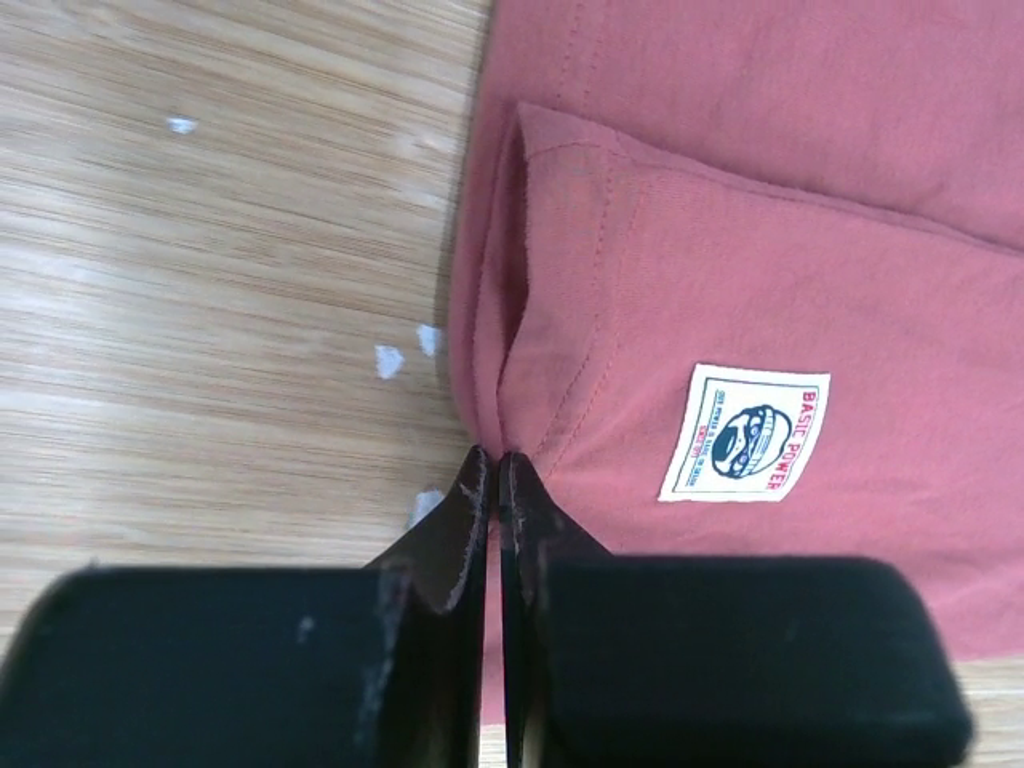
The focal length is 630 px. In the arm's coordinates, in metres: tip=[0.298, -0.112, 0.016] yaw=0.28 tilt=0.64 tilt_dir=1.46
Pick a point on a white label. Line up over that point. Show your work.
White label: at (752, 424)
Going straight down, the gripper lands at: (495, 458)
Gap right in the picture ≈ 0.070 m
Gap up in the picture ≈ 0.003 m
Picture right, in the arm's axes = (cos(yaw), sin(yaw)) = (cos(0.28), sin(0.28)) = (0.961, 0.276)
Picture up, in the arm's axes = (-sin(yaw), cos(yaw)) = (-0.276, 0.961)
Move = gap right × picture right + gap up × picture up = 0.070 × (0.961, 0.276) + 0.003 × (-0.276, 0.961) = (0.066, 0.022) m
New position = tip + move = (0.298, -0.112) + (0.066, 0.022) = (0.364, -0.090) m
Distance to move = √(0.066² + 0.022²) = 0.070 m
Lined up already (within 0.02 m)? 0.070 ≥ 0.02, so no
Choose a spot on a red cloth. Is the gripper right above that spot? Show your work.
Red cloth: at (642, 263)
Going straight down, the gripper lands at: (495, 458)
Gap right in the picture ≈ 0.034 m
Gap up in the picture ≈ 0.046 m
Picture right, in the arm's axes = (cos(yaw), sin(yaw)) = (cos(0.28), sin(0.28)) = (0.961, 0.276)
Picture up, in the arm's axes = (-sin(yaw), cos(yaw)) = (-0.276, 0.961)
Move = gap right × picture right + gap up × picture up = 0.034 × (0.961, 0.276) + 0.046 × (-0.276, 0.961) = (0.020, 0.054) m
New position = tip + move = (0.298, -0.112) + (0.020, 0.054) = (0.318, -0.058) m
Distance to move = √(0.020² + 0.054²) = 0.058 m
Lined up (within 0.02 m)? 0.058 ≥ 0.02, so no
